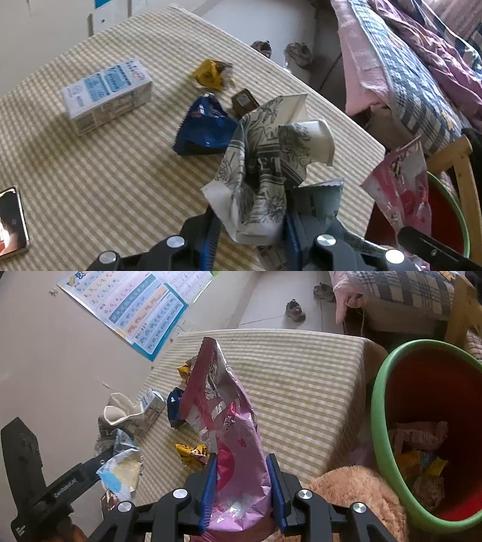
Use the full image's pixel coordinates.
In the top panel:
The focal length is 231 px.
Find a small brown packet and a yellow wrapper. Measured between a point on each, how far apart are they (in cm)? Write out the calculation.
Small brown packet: pixel (244, 101), depth: about 27.3 cm
Yellow wrapper: pixel (210, 75), depth: about 30.3 cm
Gap across the image: about 6.3 cm
Depth gap = 30.3 - 27.3 = 3.0 cm
Straight-line distance = sqrt(gap across the image^2 + depth gap^2) = sqrt(6.3^2 + 3.0^2) = 7.0 cm
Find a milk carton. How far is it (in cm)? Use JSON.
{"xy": [108, 96], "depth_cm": 22.1}
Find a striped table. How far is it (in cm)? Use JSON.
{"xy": [104, 167], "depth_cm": 21.7}
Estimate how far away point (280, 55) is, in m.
1.24
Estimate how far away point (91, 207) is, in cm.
19.0
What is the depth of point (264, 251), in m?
0.11
